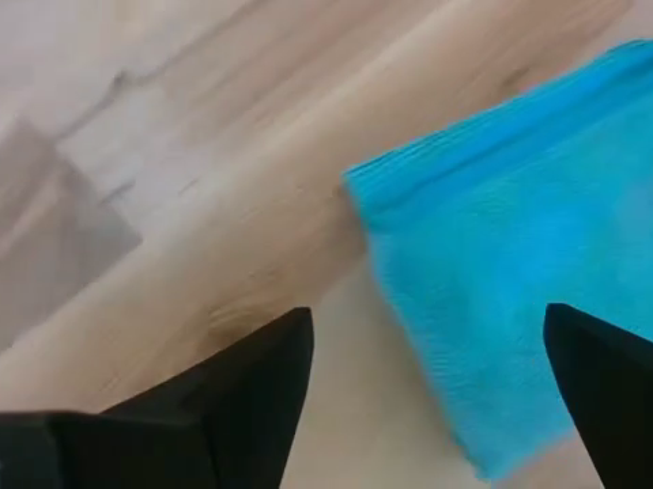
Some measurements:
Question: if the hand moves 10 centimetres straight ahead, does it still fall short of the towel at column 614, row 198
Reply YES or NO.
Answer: NO.

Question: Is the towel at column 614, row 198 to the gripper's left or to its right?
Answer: That's right.

